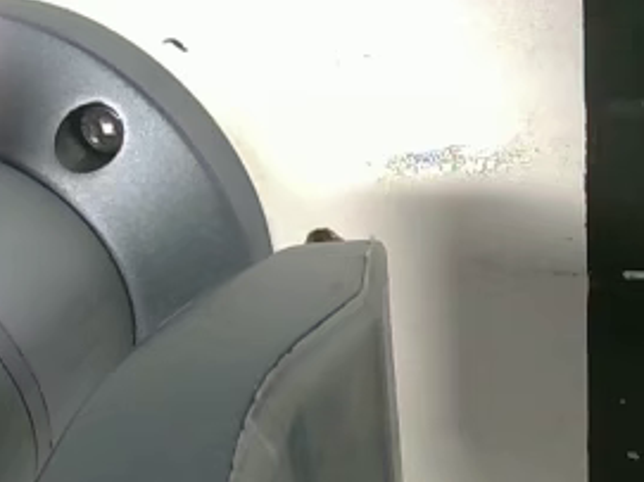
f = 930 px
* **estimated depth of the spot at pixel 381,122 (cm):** 17.5
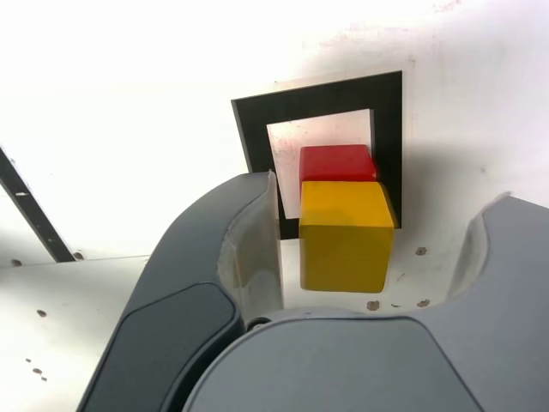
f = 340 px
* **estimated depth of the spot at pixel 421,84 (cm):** 18.4
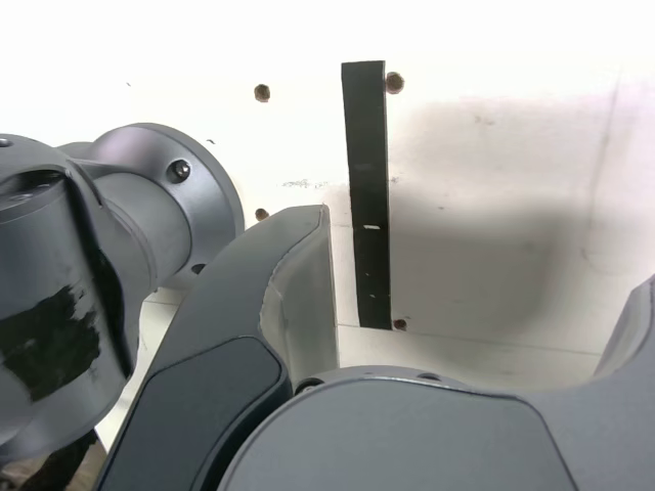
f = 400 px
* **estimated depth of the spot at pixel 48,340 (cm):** 14.4
